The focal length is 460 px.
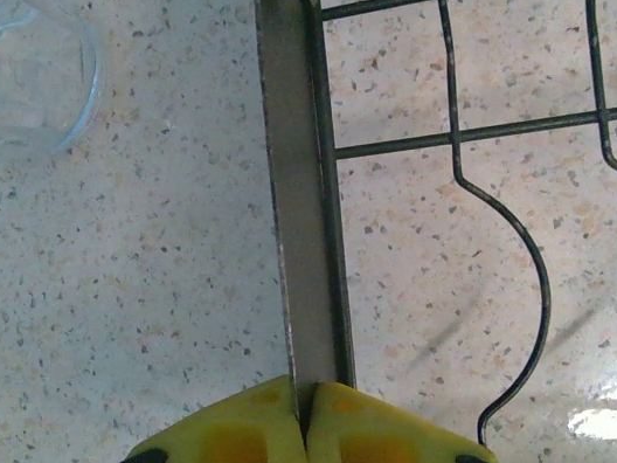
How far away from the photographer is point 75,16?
16.4 centimetres

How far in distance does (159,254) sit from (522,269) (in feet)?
0.388

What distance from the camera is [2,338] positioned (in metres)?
0.172

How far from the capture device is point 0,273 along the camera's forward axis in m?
0.172

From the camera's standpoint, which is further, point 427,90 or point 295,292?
point 427,90

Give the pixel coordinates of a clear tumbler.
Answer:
(0, 69)

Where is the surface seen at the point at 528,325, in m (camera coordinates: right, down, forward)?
(0.066, 0.028, 0.135)

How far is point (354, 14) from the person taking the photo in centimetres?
14.4

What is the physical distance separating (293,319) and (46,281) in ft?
0.424

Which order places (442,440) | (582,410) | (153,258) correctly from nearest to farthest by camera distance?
(442,440), (582,410), (153,258)

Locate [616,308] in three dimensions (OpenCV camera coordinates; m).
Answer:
(0.089, 0.022, 0.130)

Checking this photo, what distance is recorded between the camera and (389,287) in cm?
14.3

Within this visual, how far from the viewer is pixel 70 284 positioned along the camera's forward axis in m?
0.166

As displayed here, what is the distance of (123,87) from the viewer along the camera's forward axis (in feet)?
0.526

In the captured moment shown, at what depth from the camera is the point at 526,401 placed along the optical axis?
0.135 metres

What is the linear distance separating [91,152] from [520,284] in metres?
0.151

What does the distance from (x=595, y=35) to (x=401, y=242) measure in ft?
0.265

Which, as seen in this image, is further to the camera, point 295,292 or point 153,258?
point 153,258
